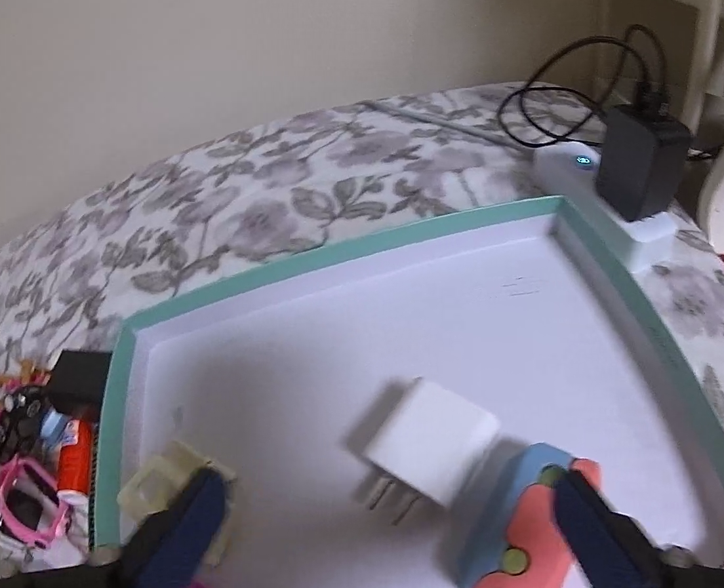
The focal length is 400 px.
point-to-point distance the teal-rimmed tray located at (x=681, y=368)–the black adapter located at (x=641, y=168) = 10.9 cm
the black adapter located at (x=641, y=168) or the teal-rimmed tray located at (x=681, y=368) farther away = the black adapter
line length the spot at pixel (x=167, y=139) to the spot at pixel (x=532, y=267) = 45.4 cm
